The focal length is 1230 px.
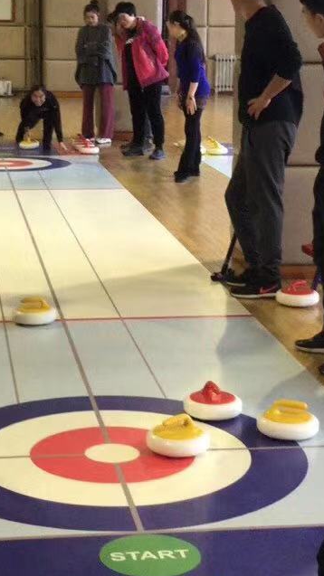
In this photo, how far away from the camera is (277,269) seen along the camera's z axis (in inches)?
277

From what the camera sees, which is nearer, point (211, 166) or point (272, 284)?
point (272, 284)

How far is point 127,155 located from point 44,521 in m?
9.32

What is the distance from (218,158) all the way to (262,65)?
6544 millimetres

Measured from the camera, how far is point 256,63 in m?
6.63

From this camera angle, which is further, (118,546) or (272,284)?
(272,284)

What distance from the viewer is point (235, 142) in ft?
25.8

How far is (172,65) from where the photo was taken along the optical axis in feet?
73.2

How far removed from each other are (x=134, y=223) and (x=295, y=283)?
8.13 feet

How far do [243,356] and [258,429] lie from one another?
41.0 inches

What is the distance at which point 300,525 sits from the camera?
396cm

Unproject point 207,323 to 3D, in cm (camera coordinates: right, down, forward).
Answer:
(23, 18, 640)

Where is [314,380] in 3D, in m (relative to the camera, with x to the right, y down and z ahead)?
(0.67, 0.40, 5.50)

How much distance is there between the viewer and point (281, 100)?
21.7 feet

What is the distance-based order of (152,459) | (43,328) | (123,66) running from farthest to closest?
(123,66), (43,328), (152,459)

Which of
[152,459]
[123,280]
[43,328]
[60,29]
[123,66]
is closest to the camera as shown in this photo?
[152,459]

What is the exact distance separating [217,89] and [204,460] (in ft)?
62.2

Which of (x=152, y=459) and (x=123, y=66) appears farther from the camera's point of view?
(x=123, y=66)

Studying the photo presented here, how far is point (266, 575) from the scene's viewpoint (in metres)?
3.61

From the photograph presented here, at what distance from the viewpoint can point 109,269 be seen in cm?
769

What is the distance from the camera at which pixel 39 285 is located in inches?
284

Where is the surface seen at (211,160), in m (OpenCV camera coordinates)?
(0.52, -1.35, 12.97)

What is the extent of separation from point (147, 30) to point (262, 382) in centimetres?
724
